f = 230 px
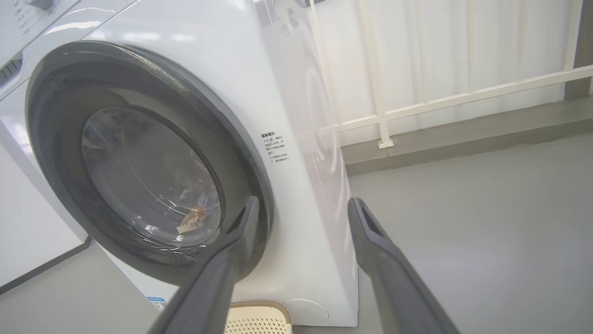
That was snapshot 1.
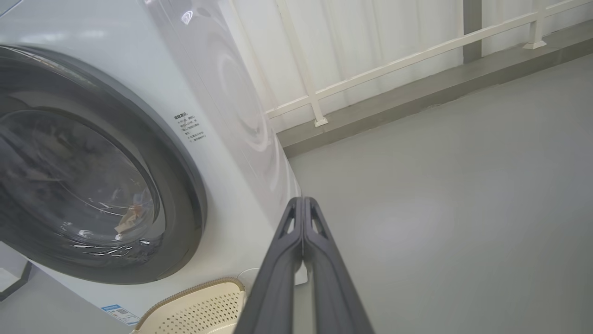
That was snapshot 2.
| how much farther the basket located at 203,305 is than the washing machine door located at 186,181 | 20.1cm |
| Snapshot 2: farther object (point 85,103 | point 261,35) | point 261,35 |
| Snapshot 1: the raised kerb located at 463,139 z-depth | 102.0cm |
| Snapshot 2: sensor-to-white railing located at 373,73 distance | 121.4cm |
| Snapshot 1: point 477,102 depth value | 112.5cm |
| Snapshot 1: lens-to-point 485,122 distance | 109.4cm |
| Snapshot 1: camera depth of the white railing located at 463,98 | 107.0cm |
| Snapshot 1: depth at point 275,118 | 31.1cm |
